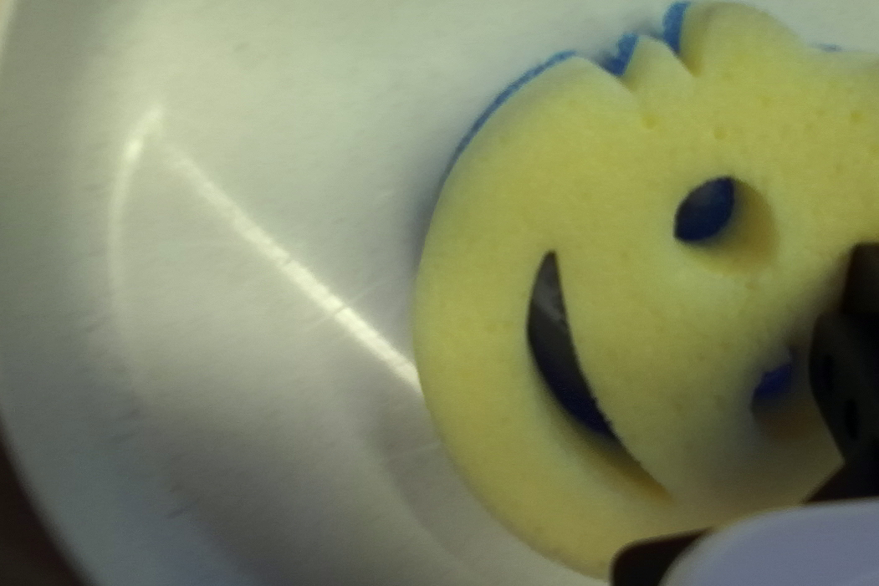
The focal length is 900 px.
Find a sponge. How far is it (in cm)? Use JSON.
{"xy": [579, 165], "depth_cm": 15.2}
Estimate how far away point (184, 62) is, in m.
0.171
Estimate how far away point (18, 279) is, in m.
0.162
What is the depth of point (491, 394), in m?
0.163
